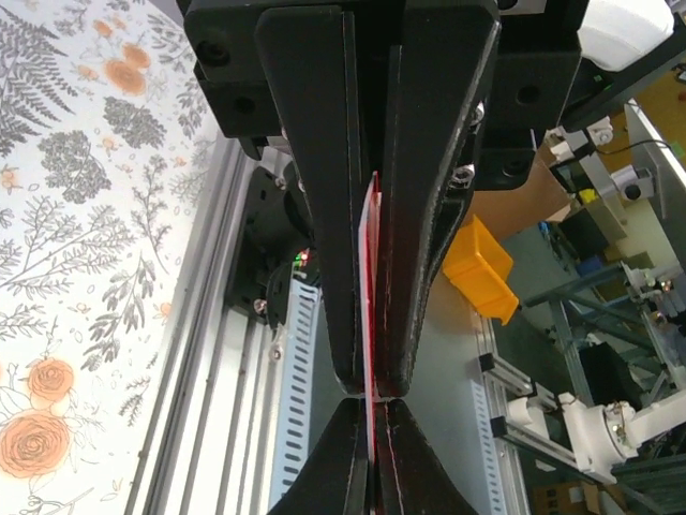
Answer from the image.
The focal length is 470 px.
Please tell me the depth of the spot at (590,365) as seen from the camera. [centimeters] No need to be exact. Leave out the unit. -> 335
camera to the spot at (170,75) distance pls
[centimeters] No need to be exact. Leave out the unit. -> 54
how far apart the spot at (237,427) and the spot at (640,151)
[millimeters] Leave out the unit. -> 801
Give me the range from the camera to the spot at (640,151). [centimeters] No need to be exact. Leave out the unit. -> 79
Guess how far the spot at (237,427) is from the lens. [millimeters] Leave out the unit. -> 402
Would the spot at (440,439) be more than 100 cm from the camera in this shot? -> No
